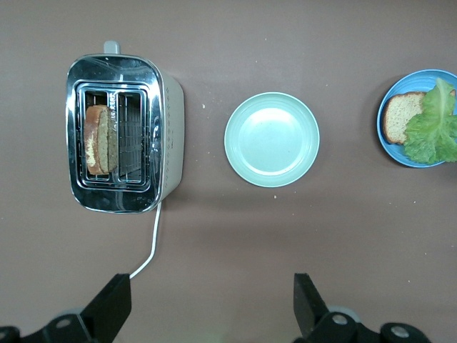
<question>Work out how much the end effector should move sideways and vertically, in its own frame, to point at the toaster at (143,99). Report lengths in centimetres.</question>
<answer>Move 12.2 centimetres to the left and 15.3 centimetres up.</answer>
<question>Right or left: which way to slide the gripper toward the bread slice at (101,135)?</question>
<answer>My answer: left.</answer>
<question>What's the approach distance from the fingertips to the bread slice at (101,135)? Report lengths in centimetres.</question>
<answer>I'd say 23.9 centimetres.</answer>
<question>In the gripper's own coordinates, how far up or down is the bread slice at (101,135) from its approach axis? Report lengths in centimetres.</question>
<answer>Move the gripper 9.8 centimetres up.</answer>
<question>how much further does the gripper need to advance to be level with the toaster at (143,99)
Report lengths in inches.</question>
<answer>About 10.5 inches along the axis.</answer>
